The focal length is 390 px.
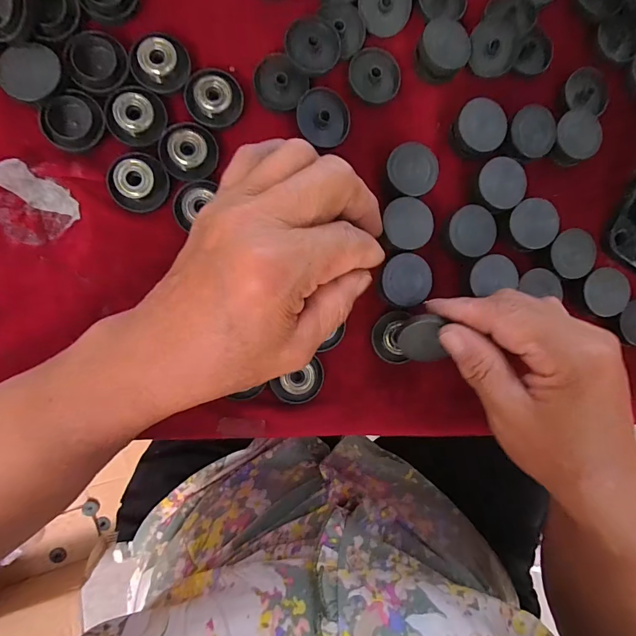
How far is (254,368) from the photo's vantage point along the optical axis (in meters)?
0.17

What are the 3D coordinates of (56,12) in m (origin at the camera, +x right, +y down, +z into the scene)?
(-0.145, -0.169, 0.229)

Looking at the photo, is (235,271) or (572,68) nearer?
(235,271)

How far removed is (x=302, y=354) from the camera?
176 mm

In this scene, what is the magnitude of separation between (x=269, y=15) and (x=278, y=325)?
0.21m

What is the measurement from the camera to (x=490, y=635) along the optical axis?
204mm

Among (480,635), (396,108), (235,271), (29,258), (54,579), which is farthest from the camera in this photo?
(54,579)

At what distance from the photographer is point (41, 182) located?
23.1 cm

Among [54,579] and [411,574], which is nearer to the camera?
[411,574]

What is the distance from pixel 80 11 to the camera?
233 millimetres

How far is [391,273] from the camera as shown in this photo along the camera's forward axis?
241 millimetres

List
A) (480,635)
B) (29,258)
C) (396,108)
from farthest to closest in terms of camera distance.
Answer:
1. (396,108)
2. (29,258)
3. (480,635)

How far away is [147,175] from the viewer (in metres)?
0.23

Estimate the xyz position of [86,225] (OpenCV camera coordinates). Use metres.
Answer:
(-0.135, -0.054, 0.235)

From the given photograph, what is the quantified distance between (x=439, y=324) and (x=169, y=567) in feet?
0.98

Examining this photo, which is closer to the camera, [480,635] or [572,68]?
[480,635]

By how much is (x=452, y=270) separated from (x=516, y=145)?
0.09 m

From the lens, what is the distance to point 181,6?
0.24 metres

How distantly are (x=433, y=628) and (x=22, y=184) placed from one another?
1.098 feet

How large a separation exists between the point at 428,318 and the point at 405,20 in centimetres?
19.5

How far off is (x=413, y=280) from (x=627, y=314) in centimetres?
15.4

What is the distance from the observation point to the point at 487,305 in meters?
0.20

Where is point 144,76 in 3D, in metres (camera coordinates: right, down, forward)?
(-0.100, -0.139, 0.235)
